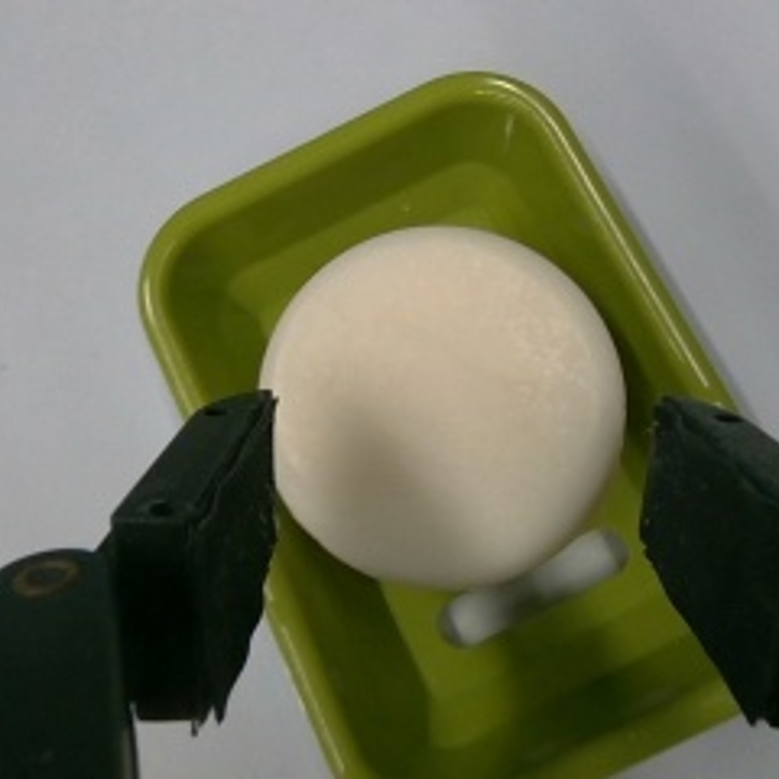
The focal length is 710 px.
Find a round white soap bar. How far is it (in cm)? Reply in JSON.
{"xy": [443, 368], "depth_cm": 11.6}
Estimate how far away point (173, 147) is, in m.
0.184
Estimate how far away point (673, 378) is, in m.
0.128
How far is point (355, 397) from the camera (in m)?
0.117
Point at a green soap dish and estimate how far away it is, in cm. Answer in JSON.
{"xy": [592, 689], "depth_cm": 13.1}
